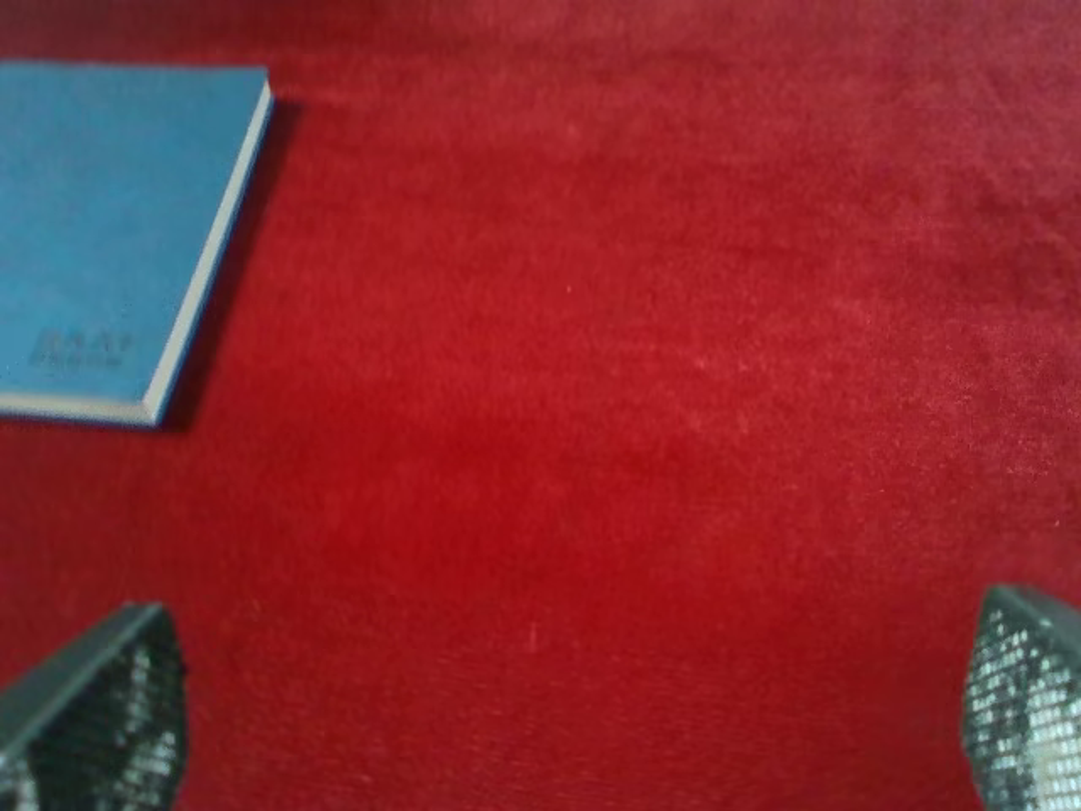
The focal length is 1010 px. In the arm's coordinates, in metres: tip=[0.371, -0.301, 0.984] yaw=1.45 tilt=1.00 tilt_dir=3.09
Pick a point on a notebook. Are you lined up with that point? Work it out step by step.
Notebook: pixel (110, 222)
Going straight down, the gripper lands: below the picture
Gap right in the picture ≈ -0.219 m
Gap up in the picture ≈ 0.296 m
Picture right, in the arm's axes = (cos(yaw), sin(yaw)) = (cos(1.45), sin(1.45)) = (0.121, 0.993)
Picture up, in the arm's axes = (-sin(yaw), cos(yaw)) = (-0.993, 0.121)
Move = gap right × picture right + gap up × picture up = -0.219 × (0.121, 0.993) + 0.296 × (-0.993, 0.121) = (-0.320, -0.182) m
Target = tip + move = (0.371, -0.301) + (-0.320, -0.182) = (0.051, -0.483) m
Distance to move = √((-0.320)² + (-0.182)²) = 0.368 m
Lined up (within 0.02 m)? 0.368 ≥ 0.02, so no
